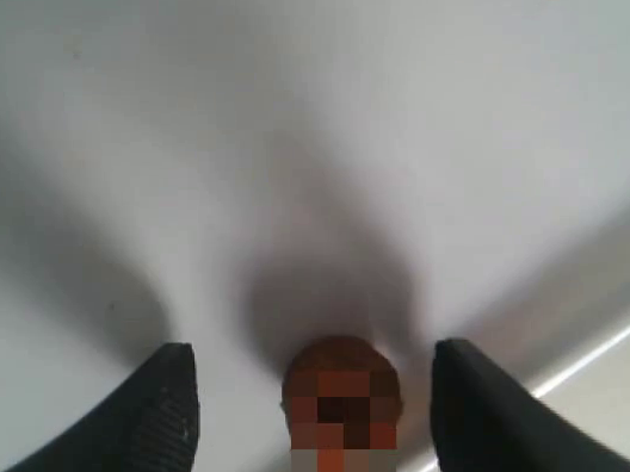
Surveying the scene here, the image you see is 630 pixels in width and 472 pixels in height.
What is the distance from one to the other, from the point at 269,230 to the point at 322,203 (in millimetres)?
13

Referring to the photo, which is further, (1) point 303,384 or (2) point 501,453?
(1) point 303,384

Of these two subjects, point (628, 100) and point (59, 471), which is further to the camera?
point (628, 100)

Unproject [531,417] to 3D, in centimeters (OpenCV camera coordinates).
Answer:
(3.1, 2.6, 8.7)

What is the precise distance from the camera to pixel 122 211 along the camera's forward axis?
11.8 cm

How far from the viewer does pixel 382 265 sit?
125mm

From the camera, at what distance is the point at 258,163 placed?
0.384 feet

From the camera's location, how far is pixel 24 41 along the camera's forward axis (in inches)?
4.23

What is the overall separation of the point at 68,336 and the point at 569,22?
0.391 ft

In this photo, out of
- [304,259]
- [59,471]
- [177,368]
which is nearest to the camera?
[59,471]

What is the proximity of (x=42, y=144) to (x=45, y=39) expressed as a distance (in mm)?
20

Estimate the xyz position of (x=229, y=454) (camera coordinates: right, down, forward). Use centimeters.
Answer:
(-2.0, 5.1, 13.8)

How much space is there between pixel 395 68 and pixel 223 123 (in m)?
0.035

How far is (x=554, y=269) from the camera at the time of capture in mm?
128

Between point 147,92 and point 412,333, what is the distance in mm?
75

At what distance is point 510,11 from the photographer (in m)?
0.111

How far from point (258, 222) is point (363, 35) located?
1.66 inches

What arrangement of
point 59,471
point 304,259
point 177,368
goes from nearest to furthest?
point 59,471
point 177,368
point 304,259

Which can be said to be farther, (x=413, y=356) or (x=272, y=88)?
(x=413, y=356)

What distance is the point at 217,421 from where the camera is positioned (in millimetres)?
135

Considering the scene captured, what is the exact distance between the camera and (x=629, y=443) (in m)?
0.146

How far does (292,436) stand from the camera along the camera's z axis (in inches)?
4.67

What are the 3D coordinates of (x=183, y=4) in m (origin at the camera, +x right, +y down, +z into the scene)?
(-0.024, -0.042, 0.107)
